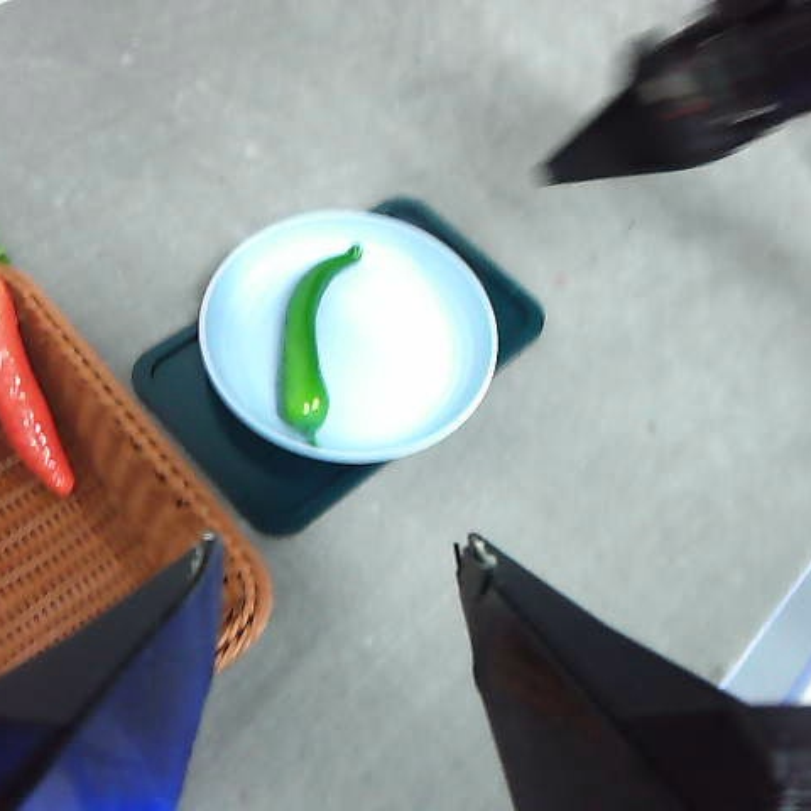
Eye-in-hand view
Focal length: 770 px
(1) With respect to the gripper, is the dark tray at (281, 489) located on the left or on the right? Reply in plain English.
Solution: Left, that's it.
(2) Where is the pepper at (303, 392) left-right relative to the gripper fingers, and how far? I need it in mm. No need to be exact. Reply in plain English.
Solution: About 26 mm left.
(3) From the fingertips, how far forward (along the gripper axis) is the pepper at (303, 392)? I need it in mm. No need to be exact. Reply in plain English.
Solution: Still 351 mm.
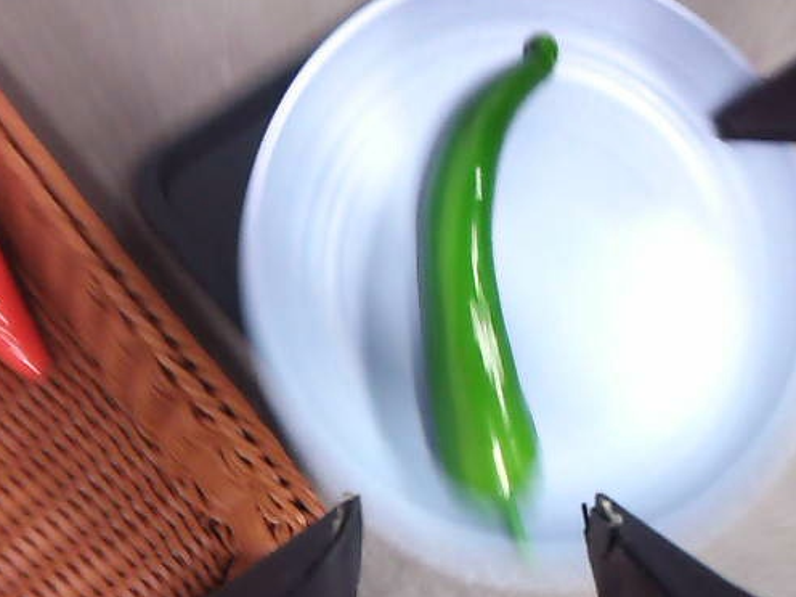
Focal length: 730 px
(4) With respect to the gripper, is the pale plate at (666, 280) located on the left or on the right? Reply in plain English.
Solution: Right, that's it.
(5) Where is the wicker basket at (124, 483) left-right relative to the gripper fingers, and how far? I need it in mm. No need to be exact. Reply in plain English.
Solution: About 139 mm left.
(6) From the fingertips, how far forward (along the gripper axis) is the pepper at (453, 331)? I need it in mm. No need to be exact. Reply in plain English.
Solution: Still 143 mm.
